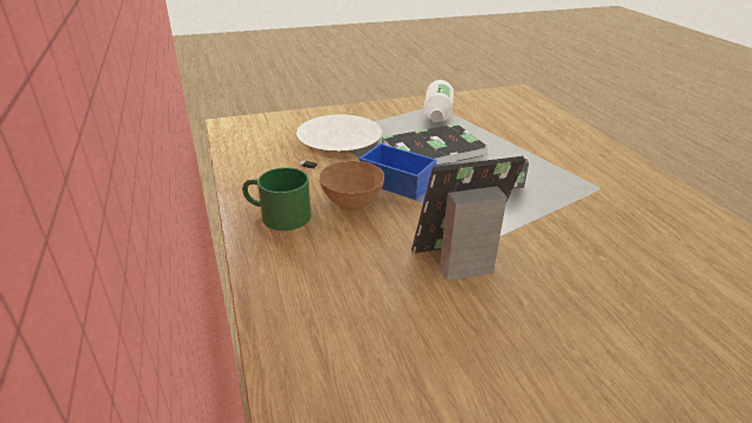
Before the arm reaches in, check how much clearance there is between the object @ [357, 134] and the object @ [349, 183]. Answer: Approximately 4.9 in.
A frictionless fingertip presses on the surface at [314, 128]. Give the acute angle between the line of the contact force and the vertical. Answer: Approximately 17°.
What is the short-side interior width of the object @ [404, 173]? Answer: Approximately 2.8 in.
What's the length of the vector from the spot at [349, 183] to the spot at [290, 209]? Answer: Approximately 6.4 in.
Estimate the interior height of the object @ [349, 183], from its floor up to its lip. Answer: Approximately 2.1 in.
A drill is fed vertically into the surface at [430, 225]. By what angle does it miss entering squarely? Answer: Approximately 72°.
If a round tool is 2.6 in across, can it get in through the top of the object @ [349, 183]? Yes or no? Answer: Yes.
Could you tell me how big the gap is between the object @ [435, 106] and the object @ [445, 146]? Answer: Approximately 0.7 in.
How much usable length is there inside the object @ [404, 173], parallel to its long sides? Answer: Approximately 4.8 in.
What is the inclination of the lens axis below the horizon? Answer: Approximately 33°.
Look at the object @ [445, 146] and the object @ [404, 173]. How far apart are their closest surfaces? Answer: Approximately 0.5 in.
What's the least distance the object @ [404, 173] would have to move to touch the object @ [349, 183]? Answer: Approximately 0.5 in.
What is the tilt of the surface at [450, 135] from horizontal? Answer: Approximately 0°.
